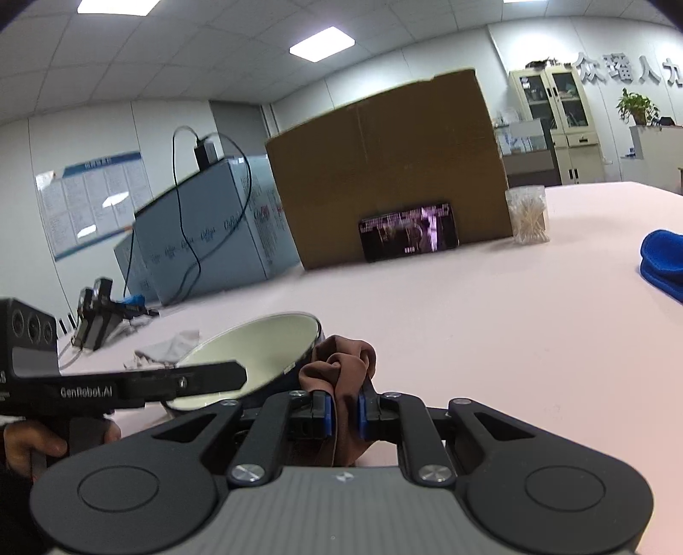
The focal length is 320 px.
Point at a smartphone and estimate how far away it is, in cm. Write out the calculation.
Position in the image: (421, 230)
Edges: (403, 210), (413, 254)
Size in the image = sqrt((413 - 403)**2 + (254 - 210)**2) = 45 px
Actual size ~ 7.7 cm
Depth = focal length * actual size / size in the image = 320 * 7.7 / 45 = 54.8 cm
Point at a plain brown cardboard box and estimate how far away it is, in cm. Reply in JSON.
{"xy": [418, 143], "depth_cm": 46.6}
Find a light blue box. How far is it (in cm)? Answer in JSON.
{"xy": [259, 251], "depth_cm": 66.9}
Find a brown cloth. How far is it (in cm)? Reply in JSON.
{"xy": [337, 369], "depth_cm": 12.4}
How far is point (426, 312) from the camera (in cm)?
30.7
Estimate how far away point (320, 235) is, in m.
0.616
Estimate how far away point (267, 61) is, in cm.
281.4
